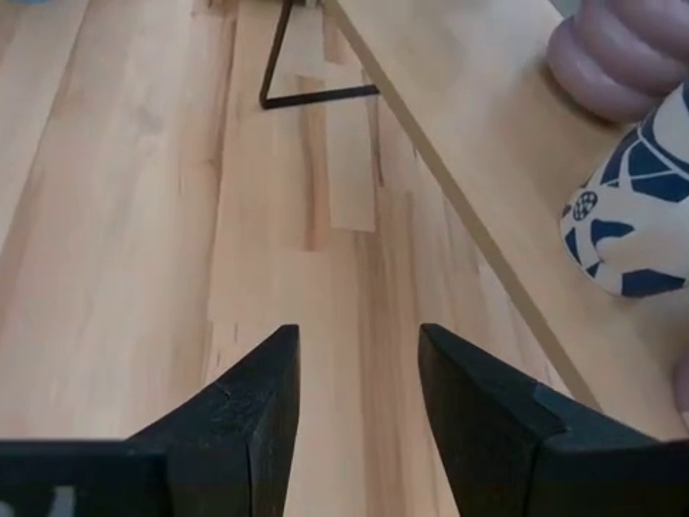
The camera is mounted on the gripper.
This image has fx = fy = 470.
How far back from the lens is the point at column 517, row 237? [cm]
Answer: 24.9 cm
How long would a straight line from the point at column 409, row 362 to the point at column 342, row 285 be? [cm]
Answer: 7.9 cm
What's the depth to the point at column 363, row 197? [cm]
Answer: 42.0 cm
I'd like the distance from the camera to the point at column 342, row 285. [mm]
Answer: 371 mm
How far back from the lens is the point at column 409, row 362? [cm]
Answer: 35.9 cm
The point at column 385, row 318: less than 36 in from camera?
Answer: yes
